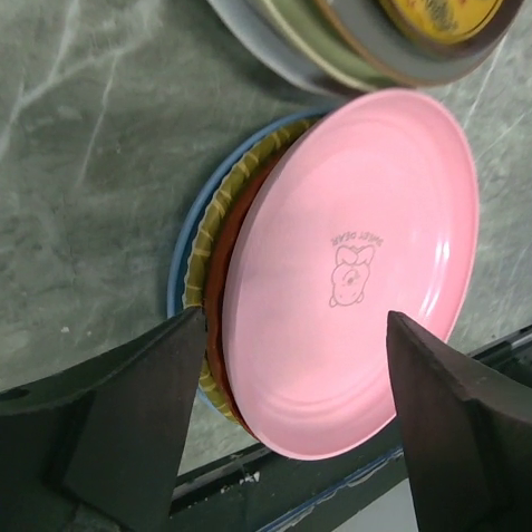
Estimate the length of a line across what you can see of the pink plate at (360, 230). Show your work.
Actual size ≈ 18.4 cm
Opposite edges: (278, 451), (420, 93)
Size in the image = √((420 − 278)² + (451 − 93)²) = 385 px
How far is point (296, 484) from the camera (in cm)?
36.2
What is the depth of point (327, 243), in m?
0.227
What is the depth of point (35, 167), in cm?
17.8
